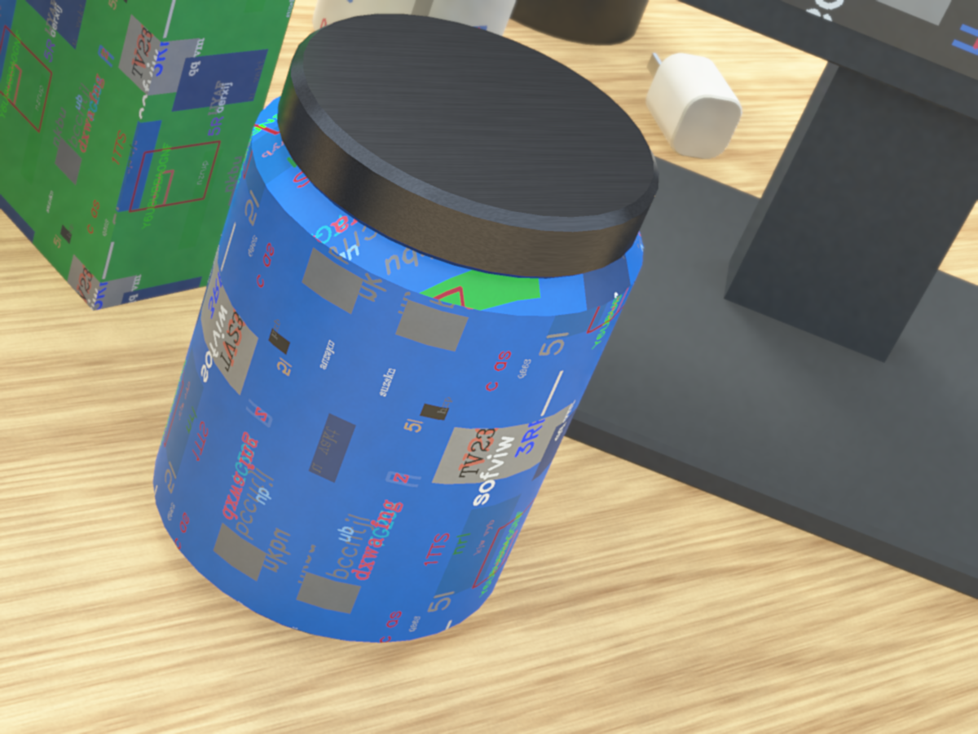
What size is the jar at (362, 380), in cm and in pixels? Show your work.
Physical size: about 13.9 cm
Opposite edges: (256, 613), (518, 42)
Size in the image = sqrt((518 - 256)^2 + (613 - 42)^2) = 628 px
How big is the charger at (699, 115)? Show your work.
Physical size: about 4.0 cm
Opposite edges: (666, 59), (721, 152)
Size in the image = sqrt((721 - 666)^2 + (152 - 59)^2) = 108 px
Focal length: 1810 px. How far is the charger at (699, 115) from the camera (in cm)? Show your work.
Depth = focal length * physical size / size in the image = 1810 * 4.0 / 108 = 67.0 cm
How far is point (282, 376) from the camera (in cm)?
37.0
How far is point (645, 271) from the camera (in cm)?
56.9
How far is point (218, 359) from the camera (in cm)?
38.5
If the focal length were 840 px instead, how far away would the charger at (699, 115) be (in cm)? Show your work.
Depth = focal length * physical size / size in the image = 840 * 4.0 / 108 = 31.1 cm
